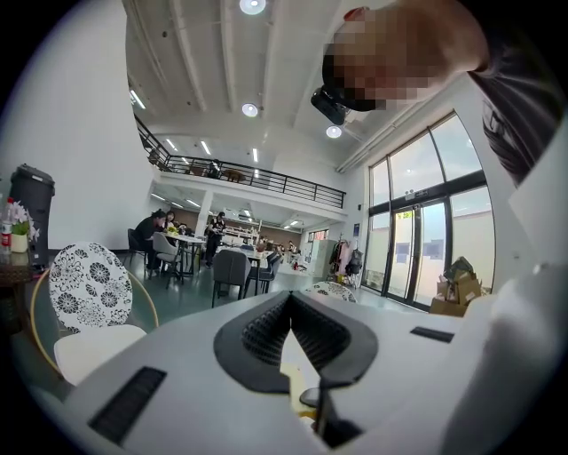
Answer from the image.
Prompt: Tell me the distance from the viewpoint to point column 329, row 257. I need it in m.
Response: Looks like 4.882 m.

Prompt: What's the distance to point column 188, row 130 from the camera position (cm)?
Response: It's roughly 379.6 cm from the lens.

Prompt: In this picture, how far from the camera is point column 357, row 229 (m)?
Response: Roughly 4.146 m.

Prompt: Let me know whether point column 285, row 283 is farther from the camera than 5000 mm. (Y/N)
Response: N

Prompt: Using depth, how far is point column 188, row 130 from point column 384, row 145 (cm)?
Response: Somewhere around 690.2 cm.

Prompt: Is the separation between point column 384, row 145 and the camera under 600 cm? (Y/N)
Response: Y

